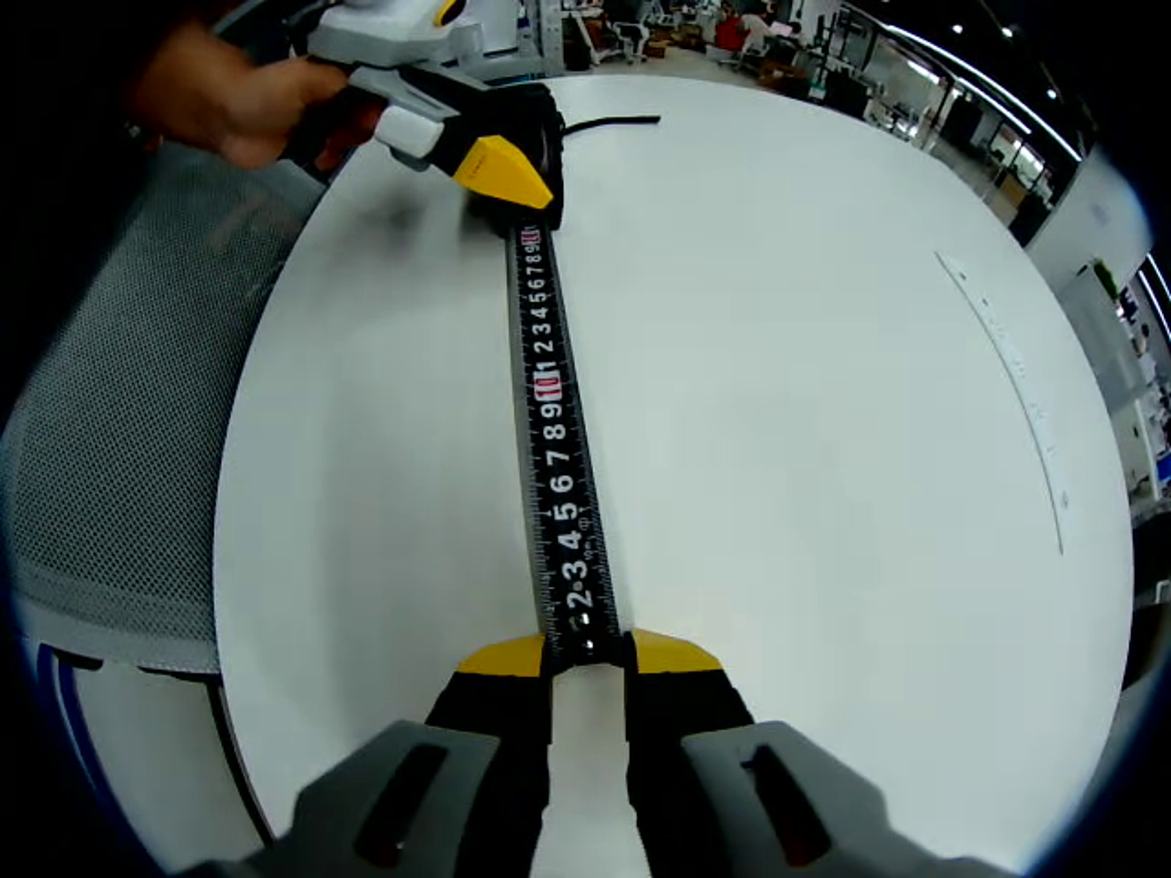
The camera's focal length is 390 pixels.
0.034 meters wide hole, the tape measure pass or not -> Yes
